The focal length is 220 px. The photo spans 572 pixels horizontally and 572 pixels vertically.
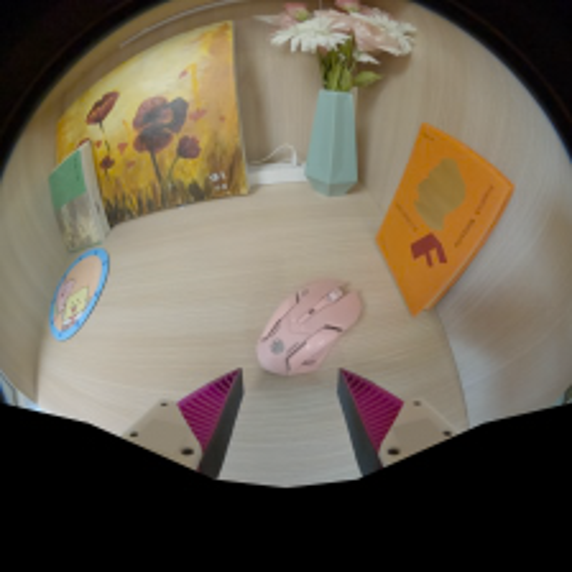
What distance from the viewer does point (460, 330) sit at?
0.621 ft

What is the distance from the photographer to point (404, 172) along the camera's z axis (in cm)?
21.0

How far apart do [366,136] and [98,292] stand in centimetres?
55.5

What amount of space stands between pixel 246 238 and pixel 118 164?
1.063 feet

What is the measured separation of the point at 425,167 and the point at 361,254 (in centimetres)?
15.3

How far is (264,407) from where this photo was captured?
0.617ft

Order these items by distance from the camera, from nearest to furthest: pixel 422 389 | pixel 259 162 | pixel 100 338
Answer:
pixel 422 389 < pixel 100 338 < pixel 259 162

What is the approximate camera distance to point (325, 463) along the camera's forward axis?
15.1 centimetres

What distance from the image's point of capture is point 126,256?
319 millimetres

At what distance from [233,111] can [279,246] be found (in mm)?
245

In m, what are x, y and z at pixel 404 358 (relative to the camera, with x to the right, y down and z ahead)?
(0.128, 0.080, 0.208)

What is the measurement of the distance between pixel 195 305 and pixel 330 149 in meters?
0.29

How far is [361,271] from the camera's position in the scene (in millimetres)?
279

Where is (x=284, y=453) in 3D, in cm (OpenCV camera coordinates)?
(-0.2, 15.2, 16.0)

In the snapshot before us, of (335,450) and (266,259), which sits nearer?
(335,450)

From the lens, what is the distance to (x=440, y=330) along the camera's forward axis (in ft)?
0.73

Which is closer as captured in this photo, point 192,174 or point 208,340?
point 208,340

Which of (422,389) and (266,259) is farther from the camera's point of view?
(266,259)

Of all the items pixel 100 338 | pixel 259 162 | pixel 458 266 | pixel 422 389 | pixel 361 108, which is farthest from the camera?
pixel 259 162

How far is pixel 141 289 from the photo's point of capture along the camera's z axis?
0.27 m

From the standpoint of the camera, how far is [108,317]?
247 mm

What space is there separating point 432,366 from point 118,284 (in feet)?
1.48

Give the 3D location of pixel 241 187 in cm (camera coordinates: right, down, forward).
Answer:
(-8.1, -17.6, 37.1)
